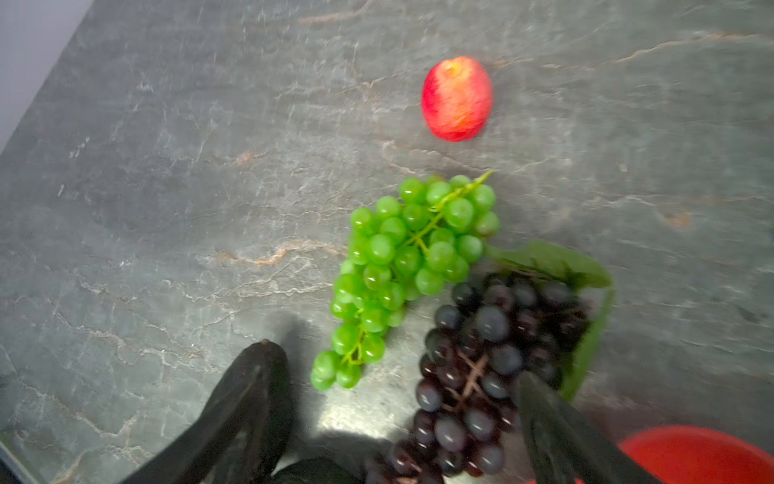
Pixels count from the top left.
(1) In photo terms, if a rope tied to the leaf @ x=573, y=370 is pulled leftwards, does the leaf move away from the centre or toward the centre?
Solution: Toward the centre.
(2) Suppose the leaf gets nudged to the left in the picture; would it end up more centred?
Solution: Yes.
